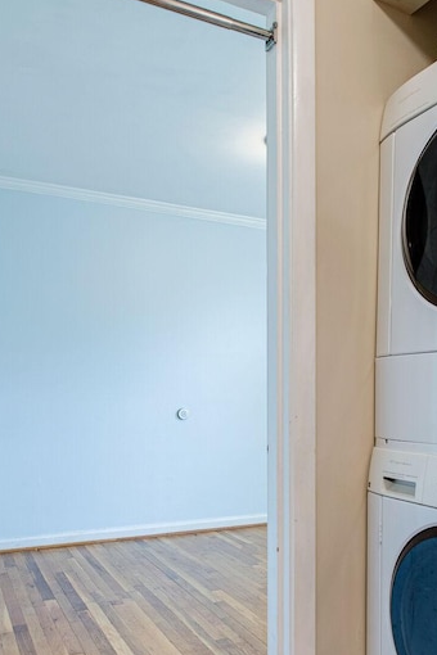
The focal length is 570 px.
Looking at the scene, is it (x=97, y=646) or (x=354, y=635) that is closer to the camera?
(x=354, y=635)

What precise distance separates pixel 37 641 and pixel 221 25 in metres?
2.51

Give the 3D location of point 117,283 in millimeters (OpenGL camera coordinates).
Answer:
(-764, 313, -4586)

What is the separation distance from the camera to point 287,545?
1.35 metres

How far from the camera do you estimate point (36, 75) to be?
2.92 m

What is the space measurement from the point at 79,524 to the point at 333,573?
129 inches

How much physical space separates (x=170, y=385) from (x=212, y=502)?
106 cm

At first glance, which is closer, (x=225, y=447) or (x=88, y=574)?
(x=88, y=574)

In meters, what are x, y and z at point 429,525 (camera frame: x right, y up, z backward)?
(0.48, -0.45, -1.19)

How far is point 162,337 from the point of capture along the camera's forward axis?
4679mm

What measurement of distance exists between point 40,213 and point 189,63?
2.08m

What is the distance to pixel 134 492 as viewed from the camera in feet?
14.5

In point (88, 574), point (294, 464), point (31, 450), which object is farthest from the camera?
point (31, 450)

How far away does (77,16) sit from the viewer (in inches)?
95.6

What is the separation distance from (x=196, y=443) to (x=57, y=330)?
141cm

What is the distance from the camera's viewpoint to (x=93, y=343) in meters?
4.47

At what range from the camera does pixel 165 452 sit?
15.0ft

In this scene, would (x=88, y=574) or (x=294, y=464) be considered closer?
(x=294, y=464)

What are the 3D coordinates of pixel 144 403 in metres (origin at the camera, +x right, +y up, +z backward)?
(-0.58, -0.63, -4.57)

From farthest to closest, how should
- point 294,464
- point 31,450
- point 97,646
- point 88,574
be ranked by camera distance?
point 31,450 > point 88,574 > point 97,646 > point 294,464

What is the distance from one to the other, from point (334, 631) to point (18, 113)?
121 inches

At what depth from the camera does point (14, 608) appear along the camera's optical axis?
2.93 m

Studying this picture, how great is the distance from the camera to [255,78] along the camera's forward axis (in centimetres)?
284
